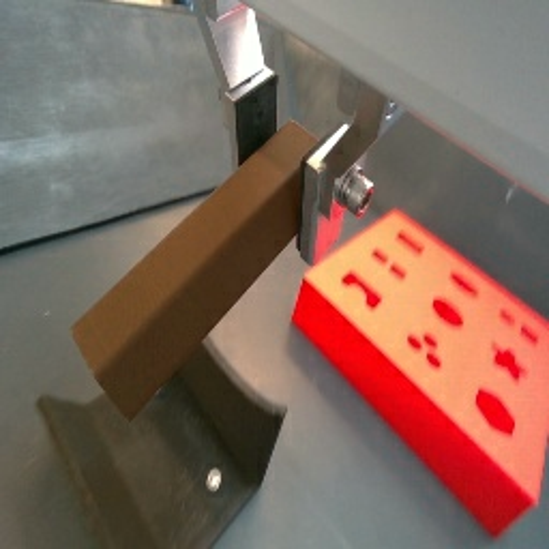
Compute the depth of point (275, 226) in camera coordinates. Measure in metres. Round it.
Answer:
0.13 metres.
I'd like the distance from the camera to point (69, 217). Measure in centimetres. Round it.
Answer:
36 centimetres.
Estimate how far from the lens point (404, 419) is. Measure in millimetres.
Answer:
305 millimetres.
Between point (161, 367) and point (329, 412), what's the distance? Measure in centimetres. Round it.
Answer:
23 centimetres.
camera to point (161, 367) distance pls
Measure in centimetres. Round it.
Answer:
11 centimetres.
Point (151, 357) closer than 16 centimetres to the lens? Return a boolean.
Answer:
True
